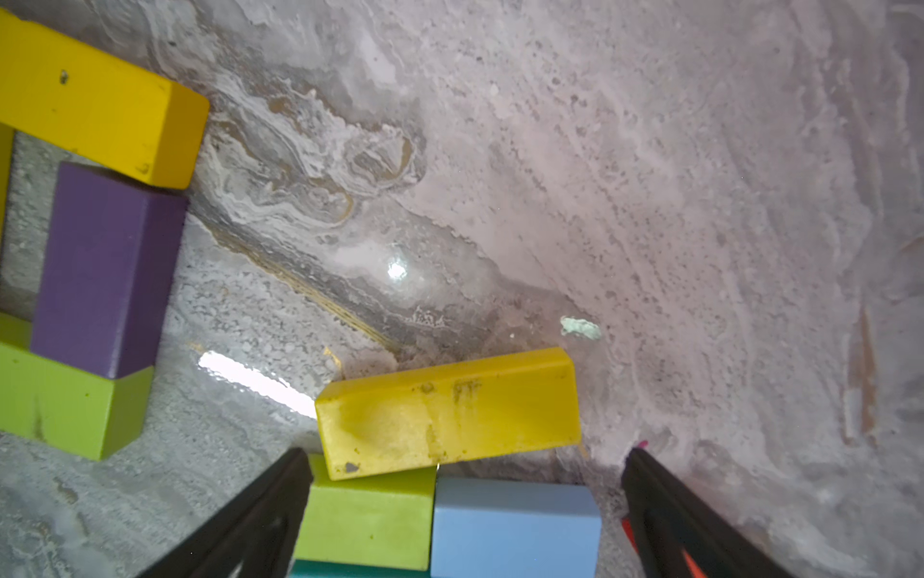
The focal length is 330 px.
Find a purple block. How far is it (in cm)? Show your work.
Pixel: (117, 219)
Edges: (90, 372), (124, 176)
Size in the image = sqrt((124 - 90)^2 + (372 - 176)^2) = 199 px
True size ≈ 6.1 cm
Depth = focal length * true size / size in the image = 330 * 6.1 / 199 = 10.1 cm
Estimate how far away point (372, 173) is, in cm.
11.3
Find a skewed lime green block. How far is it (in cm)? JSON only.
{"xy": [82, 412], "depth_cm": 10.8}
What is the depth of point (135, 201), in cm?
9.9
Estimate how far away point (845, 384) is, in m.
0.125
